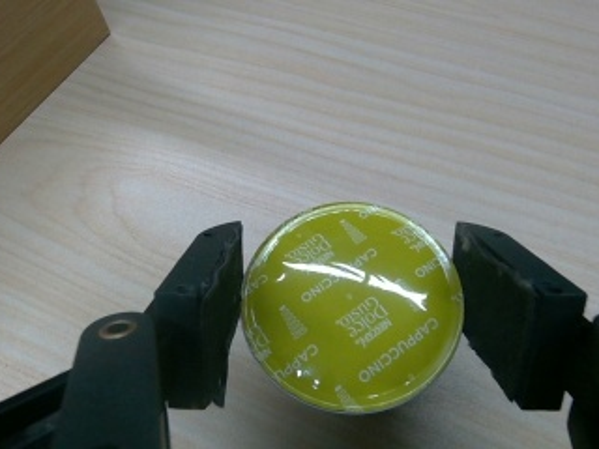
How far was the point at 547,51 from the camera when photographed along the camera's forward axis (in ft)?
0.656

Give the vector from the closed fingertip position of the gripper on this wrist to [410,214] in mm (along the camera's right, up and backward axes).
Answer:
(30, 10, -40)

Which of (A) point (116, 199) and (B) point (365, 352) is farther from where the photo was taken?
(A) point (116, 199)

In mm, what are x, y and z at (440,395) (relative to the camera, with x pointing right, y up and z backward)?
(42, -51, -121)

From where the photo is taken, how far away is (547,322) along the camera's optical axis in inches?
2.56

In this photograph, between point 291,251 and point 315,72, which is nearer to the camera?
point 291,251

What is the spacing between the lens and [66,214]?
156 millimetres

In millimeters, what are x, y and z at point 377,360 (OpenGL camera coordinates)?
(15, -26, -76)

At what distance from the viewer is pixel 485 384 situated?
0.400 feet

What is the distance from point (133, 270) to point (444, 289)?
0.107 meters

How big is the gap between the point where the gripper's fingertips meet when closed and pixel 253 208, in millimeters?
54

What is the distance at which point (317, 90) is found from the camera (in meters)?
0.187

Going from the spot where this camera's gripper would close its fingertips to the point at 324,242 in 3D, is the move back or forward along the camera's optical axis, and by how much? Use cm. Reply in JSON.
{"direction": "back", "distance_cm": 2.4}

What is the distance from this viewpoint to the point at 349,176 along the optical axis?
16.2 cm

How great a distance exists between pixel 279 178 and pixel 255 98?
0.047 meters

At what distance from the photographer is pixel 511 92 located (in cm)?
18.4

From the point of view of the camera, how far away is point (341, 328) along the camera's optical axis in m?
0.079

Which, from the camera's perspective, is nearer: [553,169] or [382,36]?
[553,169]

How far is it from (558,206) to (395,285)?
0.355ft

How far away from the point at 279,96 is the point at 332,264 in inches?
4.80

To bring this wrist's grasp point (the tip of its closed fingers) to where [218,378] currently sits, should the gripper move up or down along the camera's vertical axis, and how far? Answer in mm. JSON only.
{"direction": "down", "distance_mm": 22}

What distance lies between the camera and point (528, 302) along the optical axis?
6.6 centimetres

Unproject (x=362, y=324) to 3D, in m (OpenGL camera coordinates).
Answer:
(0.012, -0.020, -0.079)

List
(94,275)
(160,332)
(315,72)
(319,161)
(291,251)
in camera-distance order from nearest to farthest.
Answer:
(160,332) → (291,251) → (94,275) → (319,161) → (315,72)

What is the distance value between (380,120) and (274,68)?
59 millimetres

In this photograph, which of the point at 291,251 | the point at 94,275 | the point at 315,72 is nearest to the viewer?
the point at 291,251

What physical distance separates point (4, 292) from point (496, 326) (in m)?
0.152
